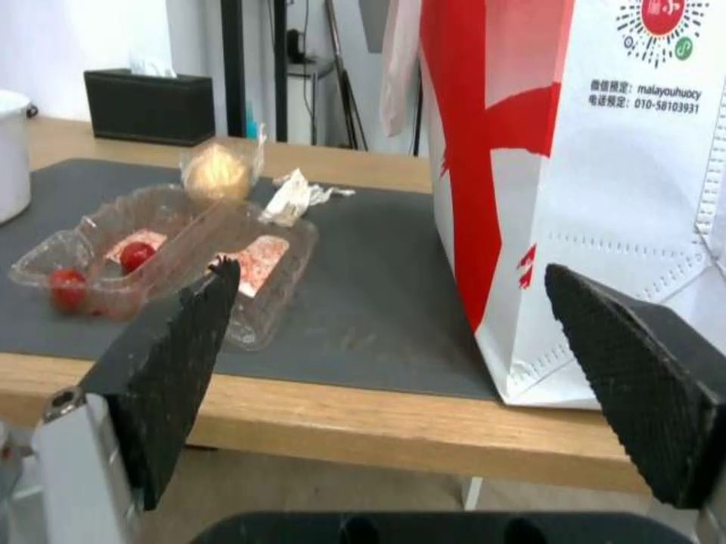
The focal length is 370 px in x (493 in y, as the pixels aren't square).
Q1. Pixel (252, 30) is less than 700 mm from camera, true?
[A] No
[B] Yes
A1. A

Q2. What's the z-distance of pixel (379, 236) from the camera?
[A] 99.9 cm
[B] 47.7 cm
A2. B

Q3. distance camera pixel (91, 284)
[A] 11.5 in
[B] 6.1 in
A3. A

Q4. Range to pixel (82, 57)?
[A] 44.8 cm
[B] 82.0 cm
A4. B

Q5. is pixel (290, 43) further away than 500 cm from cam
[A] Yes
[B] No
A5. B

